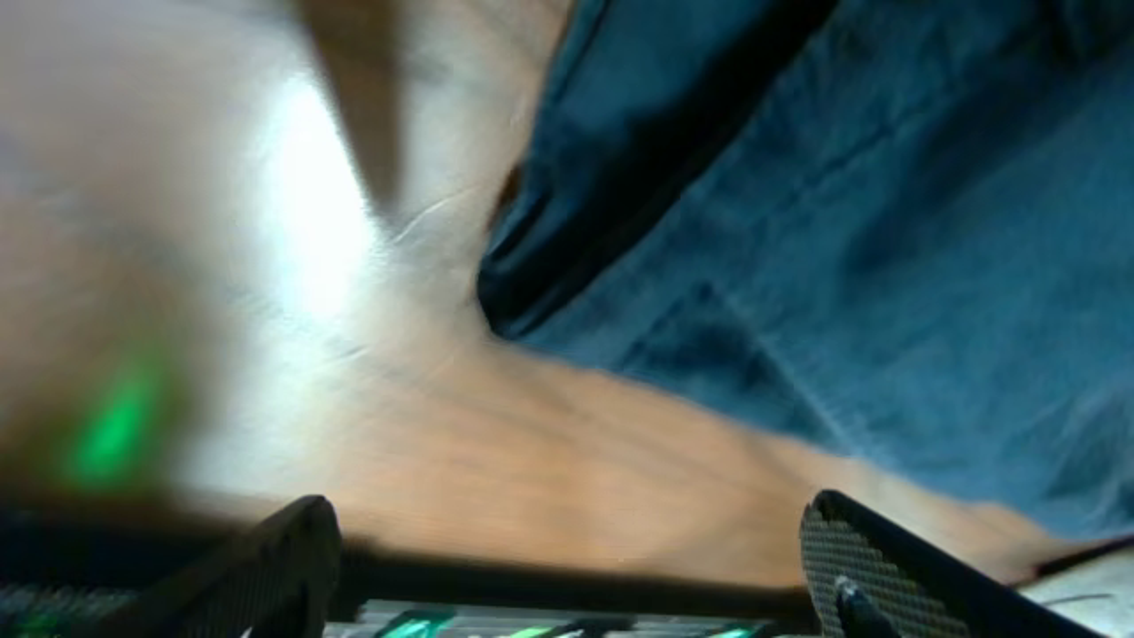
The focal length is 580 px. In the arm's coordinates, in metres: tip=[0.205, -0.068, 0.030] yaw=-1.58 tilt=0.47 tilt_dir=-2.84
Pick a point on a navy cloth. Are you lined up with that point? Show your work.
Navy cloth: pixel (812, 236)
Where the gripper would land: (535, 308)
Error right in the image: about 0.058 m
Error up in the image: about 0.015 m
Image right, in the arm's axes = (cos(yaw), sin(yaw)) = (cos(-1.58), sin(-1.58)) = (-0.009, -1.000)
Image up, in the arm's axes = (-sin(yaw), cos(yaw)) = (1.000, -0.009)
Move = error right * image right + error up * image up = 0.058 * (-0.009, -1.000) + 0.015 * (1.000, -0.009) = (0.014, -0.058) m
New position = tip + move = (0.205, -0.068) + (0.014, -0.058) = (0.219, -0.126) m
Length of the move = sqrt(0.014^2 + (-0.058)^2) = 0.060 m
Lined up (within 0.02 m)? 0.060 >= 0.02, so no
